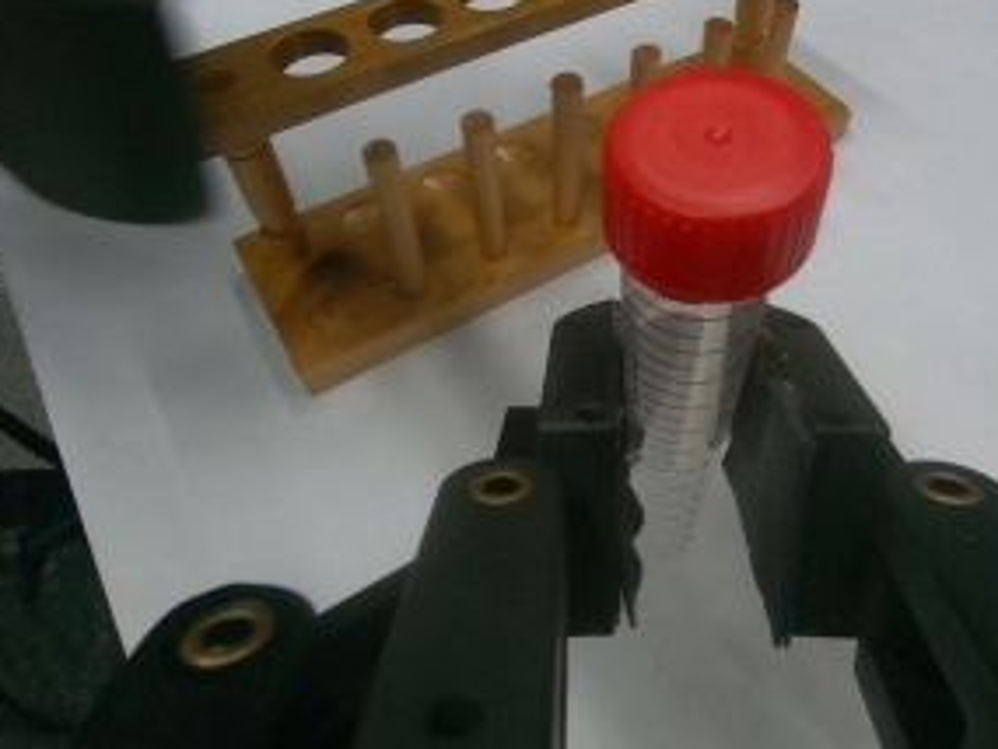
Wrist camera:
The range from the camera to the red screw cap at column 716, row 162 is 2.1 inches.
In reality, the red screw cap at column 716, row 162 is 0.6 inches wide.
